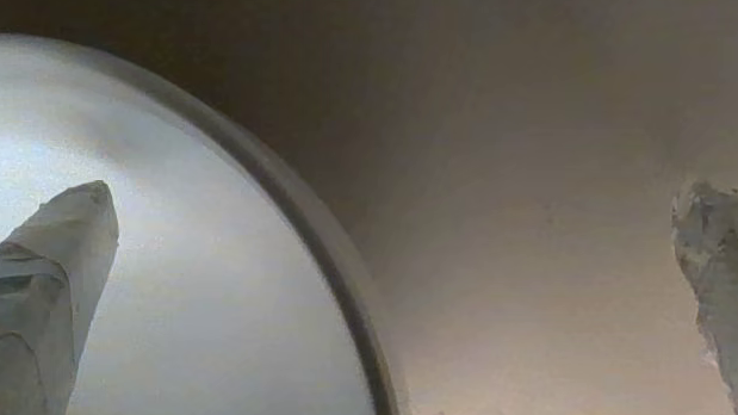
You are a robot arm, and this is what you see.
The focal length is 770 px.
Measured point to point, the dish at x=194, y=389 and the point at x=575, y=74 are 9.3 cm apart.
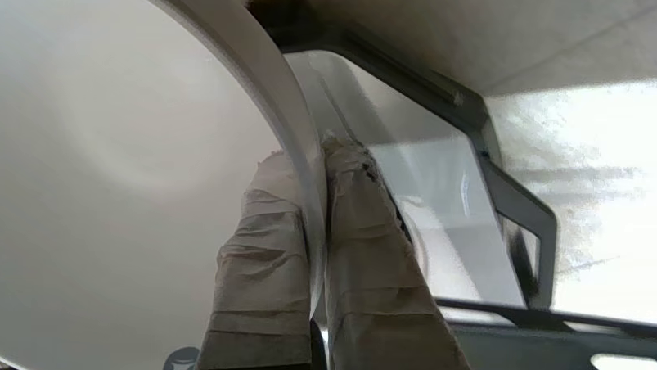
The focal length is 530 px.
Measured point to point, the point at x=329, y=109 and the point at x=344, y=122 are 1.9 cm apart.
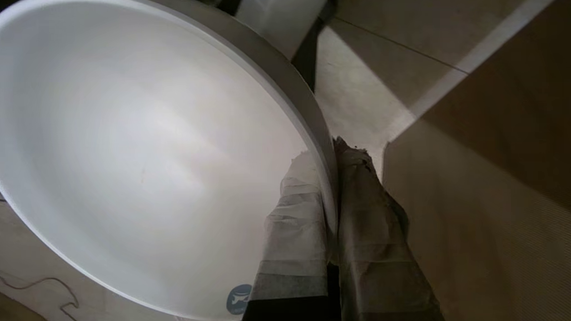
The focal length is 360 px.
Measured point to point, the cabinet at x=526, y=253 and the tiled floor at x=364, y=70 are 45.5 cm apart.
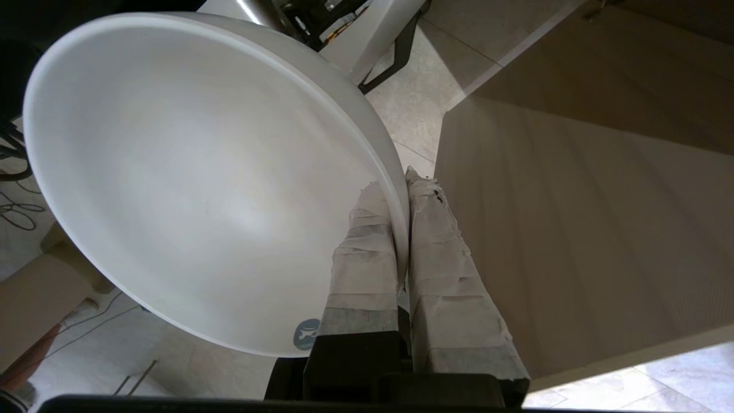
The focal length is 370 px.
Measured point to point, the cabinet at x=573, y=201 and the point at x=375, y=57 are 55.2 cm apart.
